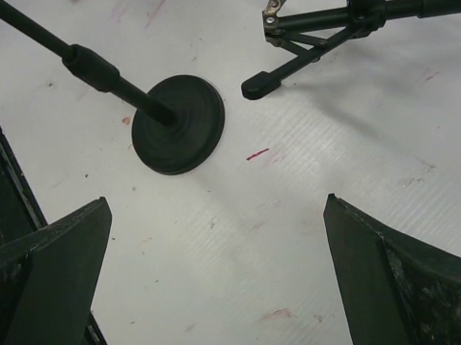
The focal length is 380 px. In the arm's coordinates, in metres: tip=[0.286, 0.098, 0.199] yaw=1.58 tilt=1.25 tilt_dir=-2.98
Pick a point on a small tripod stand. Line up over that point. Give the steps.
Small tripod stand: at (367, 11)
Going straight down, the gripper lands at: (320, 252)
Offset right in the image: about 0.066 m
Offset up in the image: about 0.151 m
Image right, in the arm's axes = (cos(yaw), sin(yaw)) = (cos(1.58), sin(1.58)) = (-0.009, 1.000)
Image up, in the arm's axes = (-sin(yaw), cos(yaw)) = (-1.000, -0.009)
Move = offset right * image right + offset up * image up = 0.066 * (-0.009, 1.000) + 0.151 * (-1.000, -0.009) = (-0.152, 0.065) m
Target = tip + move = (0.286, 0.098) + (-0.152, 0.065) = (0.134, 0.163) m
Distance to move = sqrt((-0.152)^2 + 0.065^2) = 0.165 m
Lined up before the move (within 0.02 m)? 0.165 >= 0.02, so no
